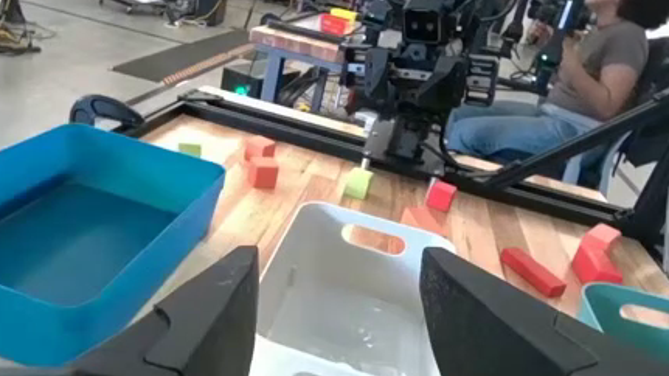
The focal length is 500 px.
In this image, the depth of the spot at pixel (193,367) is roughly 6.3 centimetres.
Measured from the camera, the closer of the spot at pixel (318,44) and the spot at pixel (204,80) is the spot at pixel (318,44).
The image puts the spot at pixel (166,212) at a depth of 52.2 centimetres.
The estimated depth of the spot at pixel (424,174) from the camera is 76.5 centimetres.
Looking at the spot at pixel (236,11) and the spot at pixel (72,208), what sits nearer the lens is the spot at pixel (72,208).
